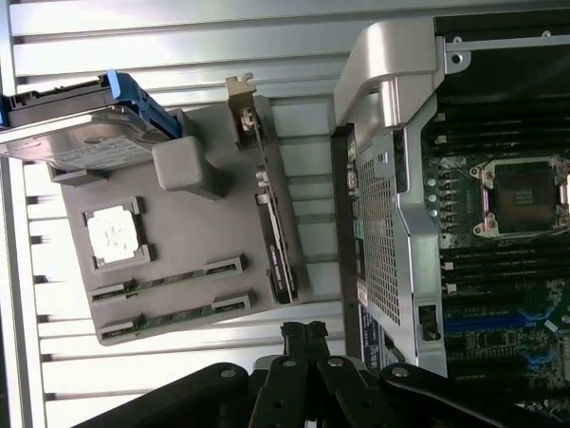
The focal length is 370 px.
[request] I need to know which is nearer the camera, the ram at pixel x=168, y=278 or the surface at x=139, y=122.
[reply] The surface at x=139, y=122.
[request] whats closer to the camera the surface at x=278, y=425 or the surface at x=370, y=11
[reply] The surface at x=278, y=425.
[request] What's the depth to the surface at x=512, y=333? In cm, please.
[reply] Around 35.5 cm.
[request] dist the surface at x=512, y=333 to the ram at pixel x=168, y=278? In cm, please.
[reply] Around 33.7 cm.
